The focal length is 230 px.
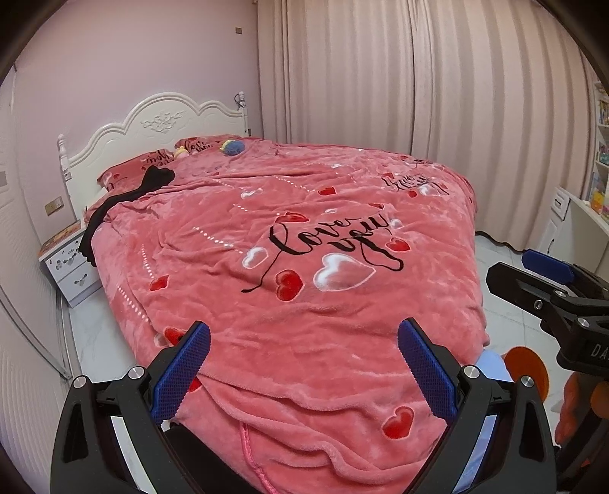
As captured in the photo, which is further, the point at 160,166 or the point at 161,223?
the point at 160,166

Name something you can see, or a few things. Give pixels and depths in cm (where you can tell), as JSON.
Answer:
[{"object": "black garment", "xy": [152, 182], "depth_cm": 106.5}, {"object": "blue fuzzy ball", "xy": [233, 148], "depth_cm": 151.8}, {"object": "small yellow toy", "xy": [182, 152], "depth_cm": 162.1}, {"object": "headboard", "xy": [152, 125], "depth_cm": 141.0}, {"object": "white nightstand", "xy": [72, 266]}, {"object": "white desk", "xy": [582, 217]}]

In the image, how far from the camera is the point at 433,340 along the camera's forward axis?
0.986 ft

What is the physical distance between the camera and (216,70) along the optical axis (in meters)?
1.60

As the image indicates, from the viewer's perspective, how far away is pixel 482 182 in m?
1.39

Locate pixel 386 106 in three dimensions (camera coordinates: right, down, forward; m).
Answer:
(0.689, -1.276, 1.530)

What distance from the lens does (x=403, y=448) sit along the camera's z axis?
193mm

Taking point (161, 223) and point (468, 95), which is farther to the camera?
point (468, 95)

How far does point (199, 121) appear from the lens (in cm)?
175.2

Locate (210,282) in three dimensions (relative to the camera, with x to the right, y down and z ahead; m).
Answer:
(-0.183, 0.041, 0.441)

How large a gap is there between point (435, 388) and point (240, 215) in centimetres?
60.6

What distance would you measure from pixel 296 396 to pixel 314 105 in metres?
2.30

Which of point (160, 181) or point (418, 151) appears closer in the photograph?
point (160, 181)

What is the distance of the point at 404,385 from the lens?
25.4 centimetres

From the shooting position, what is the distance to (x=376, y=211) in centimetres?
58.9

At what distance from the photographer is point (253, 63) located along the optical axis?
6.095ft

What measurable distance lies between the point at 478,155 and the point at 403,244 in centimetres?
161.3

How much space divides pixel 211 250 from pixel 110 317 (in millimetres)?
1103
